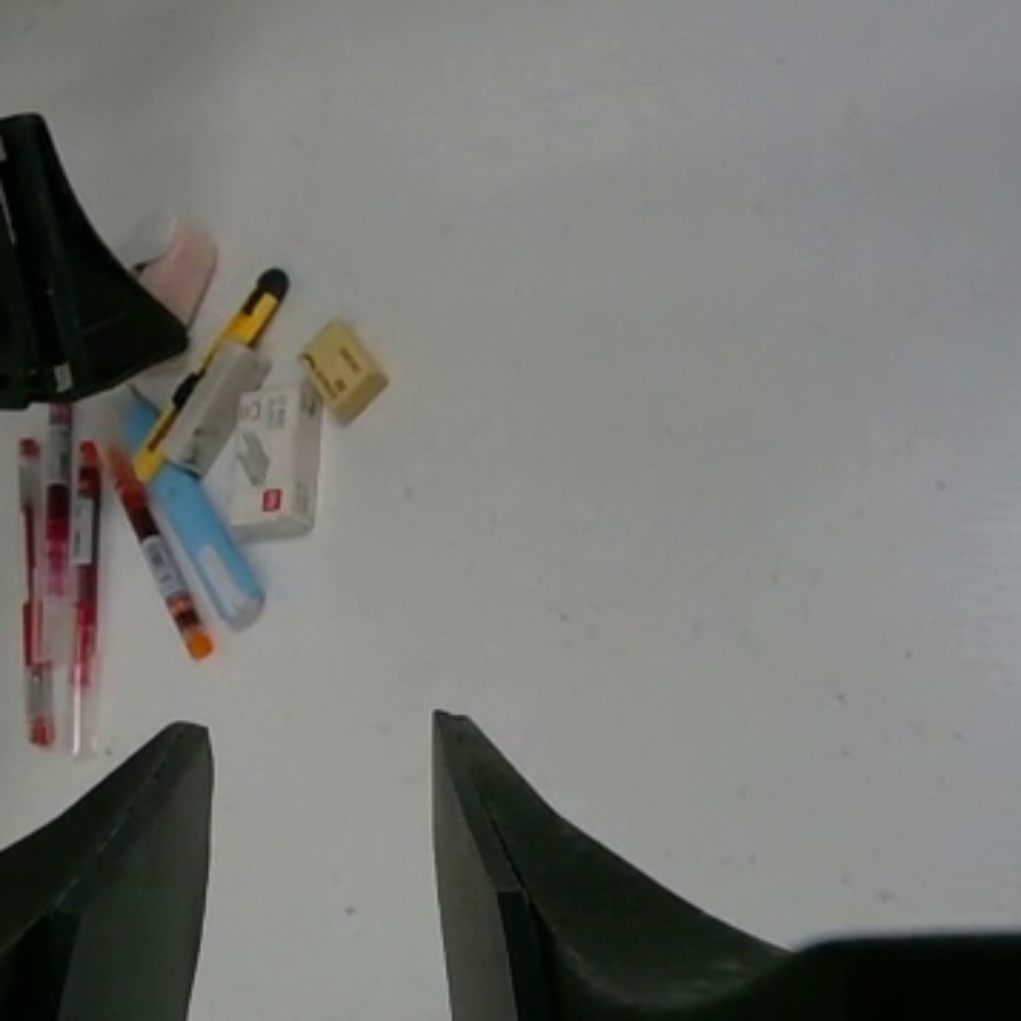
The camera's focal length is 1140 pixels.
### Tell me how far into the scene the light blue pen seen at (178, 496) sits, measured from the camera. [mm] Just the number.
461

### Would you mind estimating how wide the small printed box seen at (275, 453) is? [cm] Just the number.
3.4

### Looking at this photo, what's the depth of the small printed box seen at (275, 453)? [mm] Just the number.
428

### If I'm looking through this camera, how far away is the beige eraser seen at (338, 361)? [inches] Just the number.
16.6

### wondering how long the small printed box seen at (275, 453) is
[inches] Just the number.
2.2

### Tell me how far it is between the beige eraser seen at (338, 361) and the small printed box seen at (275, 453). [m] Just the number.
0.042

